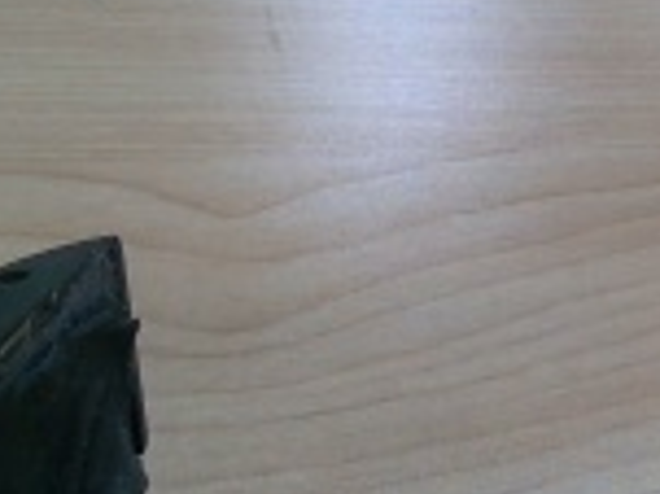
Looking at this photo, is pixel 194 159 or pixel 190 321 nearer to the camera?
pixel 190 321

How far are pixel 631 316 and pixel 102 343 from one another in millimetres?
100

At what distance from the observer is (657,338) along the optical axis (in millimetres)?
154

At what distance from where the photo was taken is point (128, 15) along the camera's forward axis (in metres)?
0.20

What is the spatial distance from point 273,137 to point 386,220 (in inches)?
1.12

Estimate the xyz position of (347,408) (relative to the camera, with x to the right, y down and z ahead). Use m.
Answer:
(0.003, 0.024, 0.139)

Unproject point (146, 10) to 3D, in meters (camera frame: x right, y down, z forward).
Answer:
(-0.036, -0.048, 0.203)

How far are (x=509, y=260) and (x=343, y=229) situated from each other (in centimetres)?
2.9

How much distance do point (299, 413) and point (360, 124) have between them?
6.7 centimetres

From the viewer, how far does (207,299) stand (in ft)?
0.50

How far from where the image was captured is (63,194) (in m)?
0.16

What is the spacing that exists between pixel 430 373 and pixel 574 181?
0.06m

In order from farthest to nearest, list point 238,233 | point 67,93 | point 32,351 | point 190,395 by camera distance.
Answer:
1. point 67,93
2. point 238,233
3. point 190,395
4. point 32,351

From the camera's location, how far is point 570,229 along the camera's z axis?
0.560ft

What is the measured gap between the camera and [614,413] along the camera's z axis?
0.14m

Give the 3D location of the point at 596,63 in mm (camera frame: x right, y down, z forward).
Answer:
(61, -42, 210)

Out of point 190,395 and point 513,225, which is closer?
point 190,395

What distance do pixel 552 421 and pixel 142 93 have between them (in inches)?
3.86

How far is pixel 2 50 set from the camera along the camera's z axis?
19.0cm

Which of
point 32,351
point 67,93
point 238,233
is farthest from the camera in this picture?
point 67,93

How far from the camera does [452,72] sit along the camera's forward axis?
20.1cm

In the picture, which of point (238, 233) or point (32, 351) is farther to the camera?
point (238, 233)

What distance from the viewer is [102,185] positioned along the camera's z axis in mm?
167
